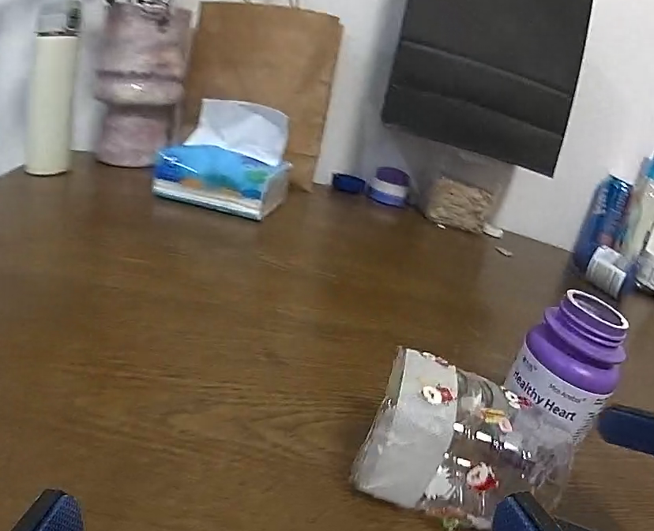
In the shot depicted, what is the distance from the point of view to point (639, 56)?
0.685 metres

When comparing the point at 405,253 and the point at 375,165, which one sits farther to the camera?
the point at 375,165

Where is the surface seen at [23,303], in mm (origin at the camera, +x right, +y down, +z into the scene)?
(-208, 19, 288)

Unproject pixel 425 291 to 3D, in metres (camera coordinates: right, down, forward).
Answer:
(0.094, 0.023, 0.462)

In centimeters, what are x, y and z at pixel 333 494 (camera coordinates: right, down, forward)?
(0.4, 10.6, 21.0)

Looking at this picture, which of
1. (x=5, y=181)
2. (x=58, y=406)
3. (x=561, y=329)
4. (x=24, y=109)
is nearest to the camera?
(x=58, y=406)

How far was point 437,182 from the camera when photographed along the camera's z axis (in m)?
0.687

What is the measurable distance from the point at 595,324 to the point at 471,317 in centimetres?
20.6

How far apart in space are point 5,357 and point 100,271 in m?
0.127

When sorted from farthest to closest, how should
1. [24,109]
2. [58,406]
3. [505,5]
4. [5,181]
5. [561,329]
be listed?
[24,109] → [505,5] → [5,181] → [561,329] → [58,406]

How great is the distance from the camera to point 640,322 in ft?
1.918

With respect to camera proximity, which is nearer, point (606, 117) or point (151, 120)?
point (151, 120)

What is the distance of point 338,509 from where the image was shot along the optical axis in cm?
20.2

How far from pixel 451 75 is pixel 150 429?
56.7 cm

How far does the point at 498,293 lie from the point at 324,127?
0.354 metres

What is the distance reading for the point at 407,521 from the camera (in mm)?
203

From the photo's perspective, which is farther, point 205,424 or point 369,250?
point 369,250

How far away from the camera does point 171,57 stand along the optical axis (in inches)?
23.57

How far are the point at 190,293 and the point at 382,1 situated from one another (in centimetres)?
56.3

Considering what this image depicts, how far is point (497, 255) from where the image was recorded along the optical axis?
2.117 feet

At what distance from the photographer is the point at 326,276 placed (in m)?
0.435

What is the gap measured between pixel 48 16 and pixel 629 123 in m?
0.911

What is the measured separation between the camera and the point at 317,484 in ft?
0.699
